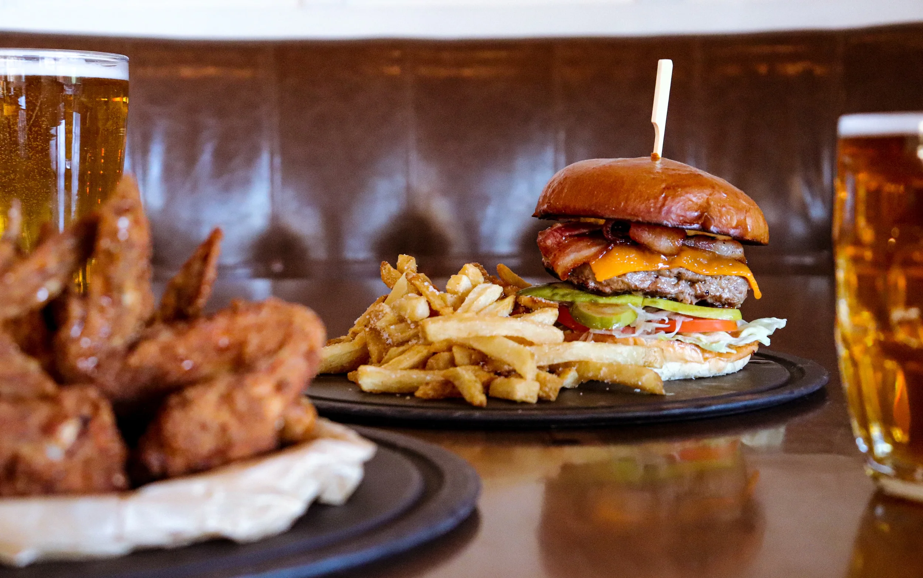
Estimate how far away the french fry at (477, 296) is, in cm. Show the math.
Edges: (456, 312), (498, 285)
Real span ≈ 2.5 cm
Span in the image = sqrt((498 - 456)^2 + (312 - 285)^2) = 50 px
Focal length ≈ 1620 px
Distance from the camera = focal length * real span / span in the image = 1620 * 2.5 / 50 = 81.0 cm
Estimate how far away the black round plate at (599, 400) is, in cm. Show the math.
Edges: (317, 410), (829, 377)
Real span ≈ 23.2 cm
Span in the image = sqrt((829 - 317)^2 + (410 - 377)^2) = 513 px
Distance from the camera = focal length * real span / span in the image = 1620 * 23.2 / 513 = 73.3 cm
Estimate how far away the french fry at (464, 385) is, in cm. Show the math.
Edges: (451, 368), (485, 406)
Real span ≈ 2.3 cm
Span in the image = sqrt((485 - 451)^2 + (406 - 368)^2) = 51 px
Distance from the camera = focal length * real span / span in the image = 1620 * 2.3 / 51 = 73.1 cm
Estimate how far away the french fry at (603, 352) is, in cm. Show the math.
Edges: (533, 353), (662, 355)
Real span ≈ 6.1 cm
Span in the image = sqrt((662 - 533)^2 + (355 - 353)^2) = 129 px
Distance from the camera = focal length * real span / span in the image = 1620 * 6.1 / 129 = 76.6 cm
